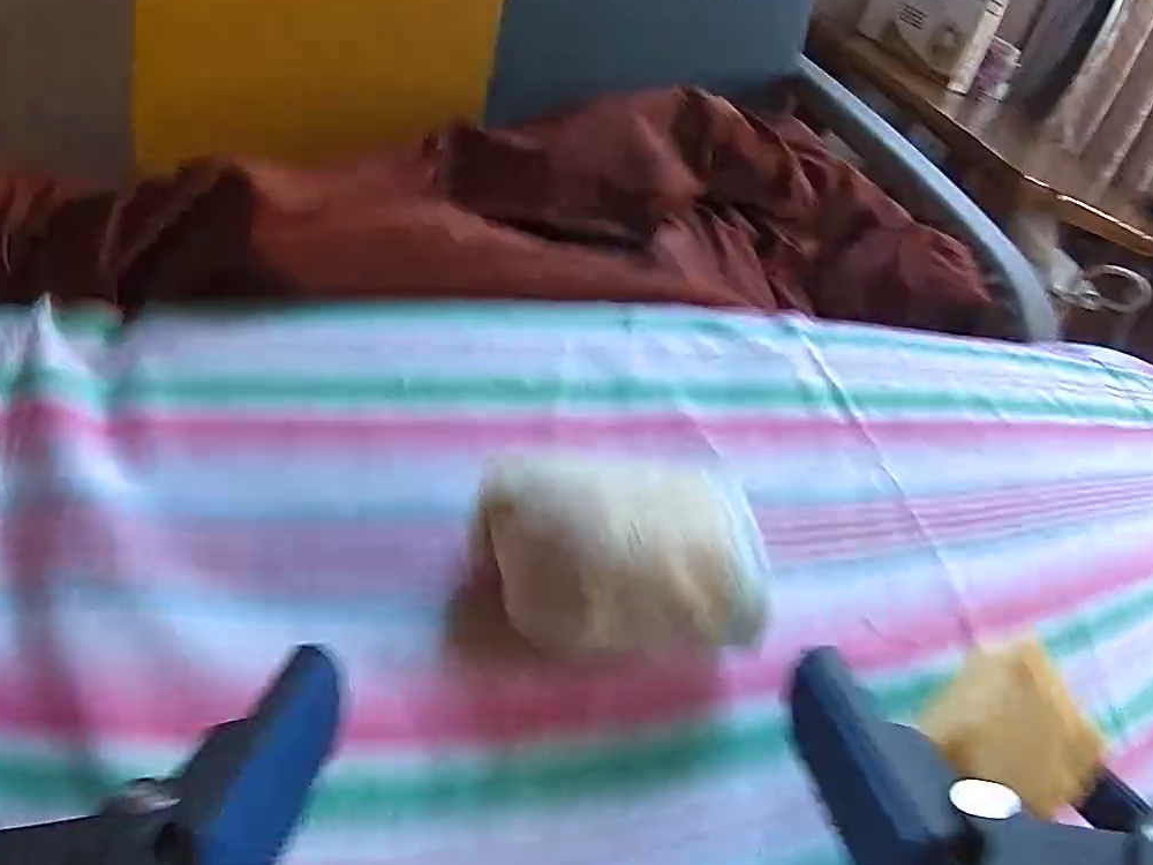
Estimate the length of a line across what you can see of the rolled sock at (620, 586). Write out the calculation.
Actual size ≈ 5.1 cm
Edges: (620, 459), (620, 655)
Size in the image = 655 − 459 = 196 px
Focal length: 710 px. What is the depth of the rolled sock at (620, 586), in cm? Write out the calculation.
Distance from the camera = focal length × actual size ÷ size in the image = 710 × 5.1 ÷ 196 = 18.5 cm
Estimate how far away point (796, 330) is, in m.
0.325
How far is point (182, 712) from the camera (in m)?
0.148
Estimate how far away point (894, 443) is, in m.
0.289
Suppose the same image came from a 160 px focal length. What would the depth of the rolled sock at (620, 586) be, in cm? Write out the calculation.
Distance from the camera = focal length × actual size ÷ size in the image = 160 × 5.1 ÷ 196 = 4.2 cm
